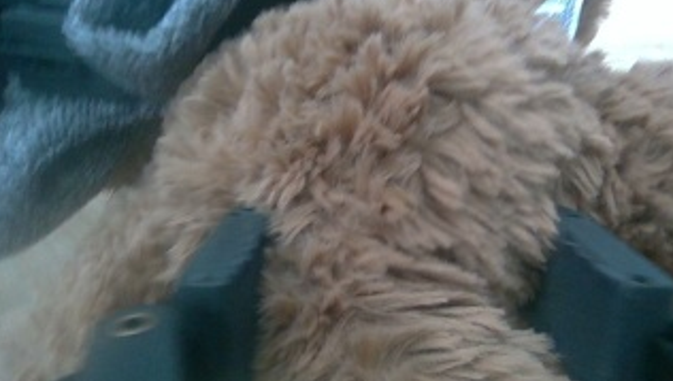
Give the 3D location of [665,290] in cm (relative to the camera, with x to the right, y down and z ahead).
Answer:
(4.8, 1.5, 6.4)

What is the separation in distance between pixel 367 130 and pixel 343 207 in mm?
14

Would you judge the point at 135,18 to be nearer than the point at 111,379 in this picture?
No

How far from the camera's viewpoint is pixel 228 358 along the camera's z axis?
69mm

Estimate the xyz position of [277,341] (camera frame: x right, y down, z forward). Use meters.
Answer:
(-0.010, 0.026, 0.079)

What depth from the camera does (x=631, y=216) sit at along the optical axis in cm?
9.1

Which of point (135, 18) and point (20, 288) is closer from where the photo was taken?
point (135, 18)

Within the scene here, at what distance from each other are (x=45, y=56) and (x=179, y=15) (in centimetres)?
4.3

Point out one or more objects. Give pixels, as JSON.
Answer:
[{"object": "cloth", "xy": [47, 135]}]

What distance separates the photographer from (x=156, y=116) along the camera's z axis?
0.536 ft

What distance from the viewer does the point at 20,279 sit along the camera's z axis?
0.273m

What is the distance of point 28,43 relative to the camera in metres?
0.142

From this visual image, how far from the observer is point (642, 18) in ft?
0.753

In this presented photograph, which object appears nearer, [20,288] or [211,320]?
[211,320]

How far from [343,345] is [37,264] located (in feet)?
0.871

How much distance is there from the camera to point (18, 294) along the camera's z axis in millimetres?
265

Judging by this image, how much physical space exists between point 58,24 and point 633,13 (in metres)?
0.255

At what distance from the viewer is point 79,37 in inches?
5.50
